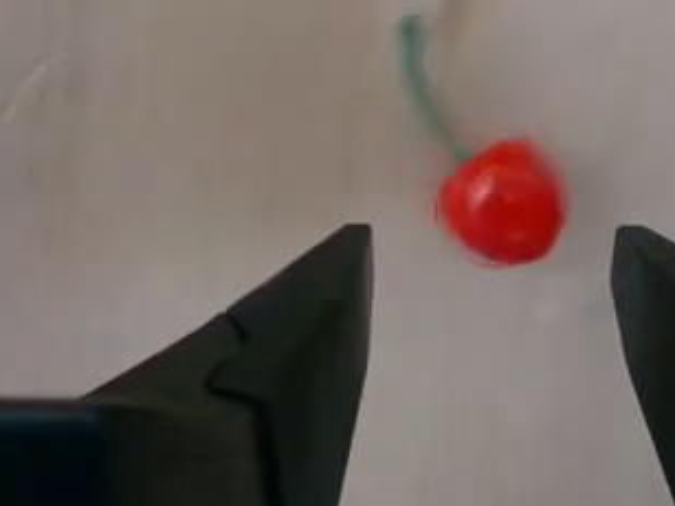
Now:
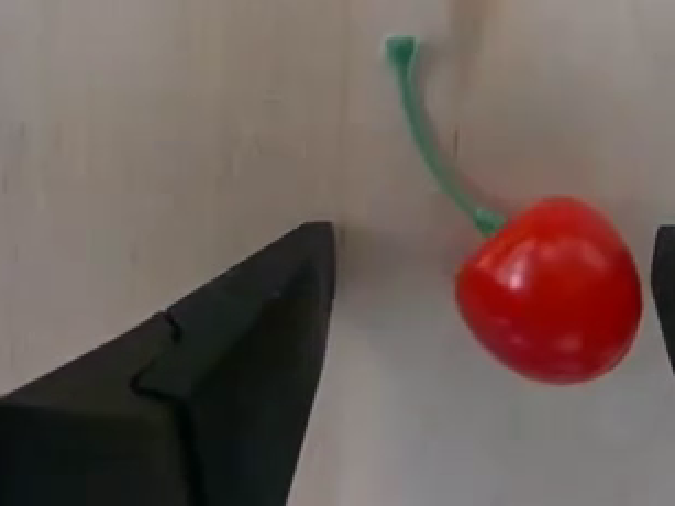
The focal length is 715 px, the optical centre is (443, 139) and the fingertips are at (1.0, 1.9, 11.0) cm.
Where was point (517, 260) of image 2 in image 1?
[483, 182]
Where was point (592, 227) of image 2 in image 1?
[537, 160]
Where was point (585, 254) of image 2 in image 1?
[532, 179]
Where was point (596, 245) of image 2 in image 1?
[539, 172]
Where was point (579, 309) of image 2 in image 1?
[523, 215]
